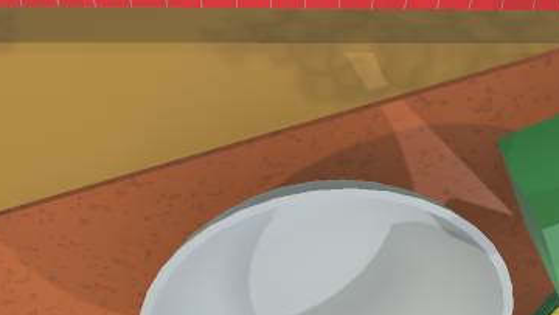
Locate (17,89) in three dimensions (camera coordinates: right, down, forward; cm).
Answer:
(-7.4, -1.9, 21.3)

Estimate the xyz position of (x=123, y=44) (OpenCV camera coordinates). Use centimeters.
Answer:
(-4.3, -3.2, 20.8)

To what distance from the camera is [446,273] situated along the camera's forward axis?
248 millimetres

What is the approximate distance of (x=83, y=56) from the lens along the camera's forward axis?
0.21m

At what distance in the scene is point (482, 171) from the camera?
0.24 metres

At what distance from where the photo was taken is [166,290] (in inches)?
9.00

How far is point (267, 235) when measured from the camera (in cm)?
24.2

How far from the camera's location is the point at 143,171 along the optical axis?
23.1 centimetres

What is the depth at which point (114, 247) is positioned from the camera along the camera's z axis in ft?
0.81

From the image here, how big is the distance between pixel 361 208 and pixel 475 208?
0.134 feet

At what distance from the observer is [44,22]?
0.22 m
